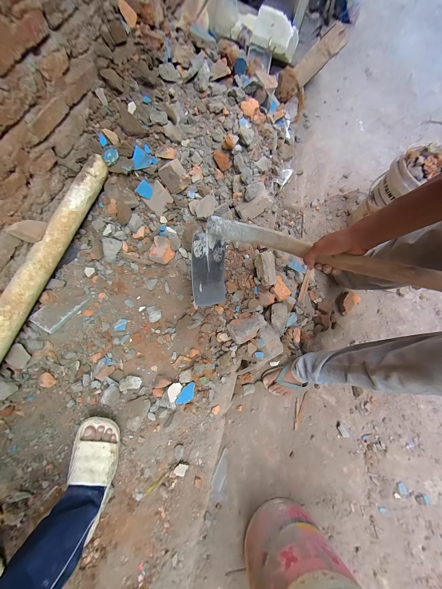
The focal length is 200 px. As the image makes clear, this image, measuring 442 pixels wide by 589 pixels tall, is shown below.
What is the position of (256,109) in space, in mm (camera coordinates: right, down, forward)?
(160, -847, 896)

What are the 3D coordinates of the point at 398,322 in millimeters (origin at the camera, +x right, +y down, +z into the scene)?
(861, 138, 953)

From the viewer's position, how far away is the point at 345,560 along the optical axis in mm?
658

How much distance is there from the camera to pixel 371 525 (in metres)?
0.699

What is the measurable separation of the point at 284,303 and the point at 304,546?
0.691 meters

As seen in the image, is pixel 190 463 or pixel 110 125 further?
pixel 110 125

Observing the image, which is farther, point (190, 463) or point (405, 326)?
point (405, 326)

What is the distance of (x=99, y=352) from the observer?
69.7cm

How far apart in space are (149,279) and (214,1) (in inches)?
65.18

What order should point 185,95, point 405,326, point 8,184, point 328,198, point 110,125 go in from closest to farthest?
point 8,184
point 110,125
point 185,95
point 405,326
point 328,198

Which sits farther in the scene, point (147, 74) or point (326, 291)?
point (326, 291)

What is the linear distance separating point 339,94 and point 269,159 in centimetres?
129.2

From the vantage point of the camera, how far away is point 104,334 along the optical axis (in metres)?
0.717

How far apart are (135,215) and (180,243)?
0.677ft

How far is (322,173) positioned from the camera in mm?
1226

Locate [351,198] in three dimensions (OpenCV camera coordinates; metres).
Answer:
(0.776, -0.573, 1.165)

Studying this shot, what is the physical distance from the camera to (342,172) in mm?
1232

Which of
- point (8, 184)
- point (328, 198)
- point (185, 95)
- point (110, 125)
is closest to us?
point (8, 184)

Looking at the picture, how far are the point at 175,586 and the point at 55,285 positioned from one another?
944mm

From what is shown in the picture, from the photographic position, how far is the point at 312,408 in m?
0.812

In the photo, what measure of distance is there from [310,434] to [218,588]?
552mm

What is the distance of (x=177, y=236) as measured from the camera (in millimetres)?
825

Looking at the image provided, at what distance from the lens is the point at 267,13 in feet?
3.342
